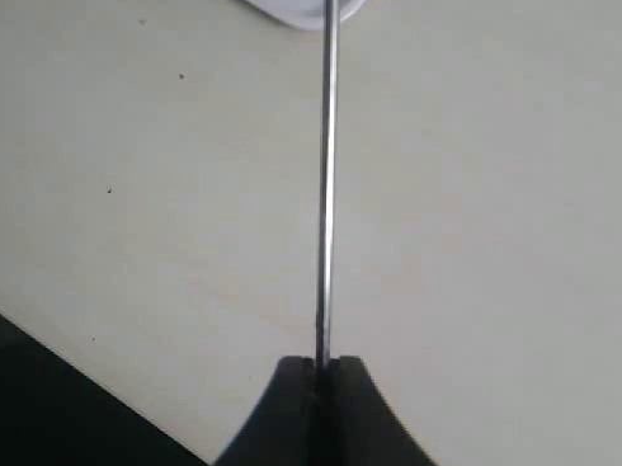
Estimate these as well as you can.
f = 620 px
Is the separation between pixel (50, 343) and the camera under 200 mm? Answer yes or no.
no
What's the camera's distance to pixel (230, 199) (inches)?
Looks like 13.5 in.
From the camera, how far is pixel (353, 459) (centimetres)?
Approximately 8.2 cm.
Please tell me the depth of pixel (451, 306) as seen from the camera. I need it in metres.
Depth: 0.312 m.
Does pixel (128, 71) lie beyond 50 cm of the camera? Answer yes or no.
no
